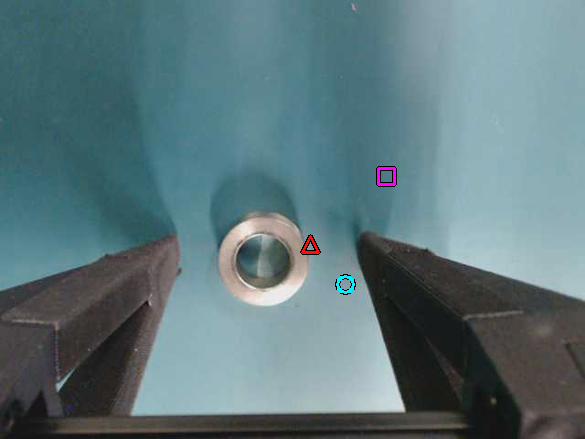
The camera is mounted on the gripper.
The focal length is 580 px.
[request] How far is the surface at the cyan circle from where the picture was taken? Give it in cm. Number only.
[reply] 15.5
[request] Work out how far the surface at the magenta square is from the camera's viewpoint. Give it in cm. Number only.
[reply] 15.1
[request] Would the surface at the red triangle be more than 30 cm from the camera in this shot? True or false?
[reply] false
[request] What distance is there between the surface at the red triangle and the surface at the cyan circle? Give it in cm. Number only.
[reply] 1.4
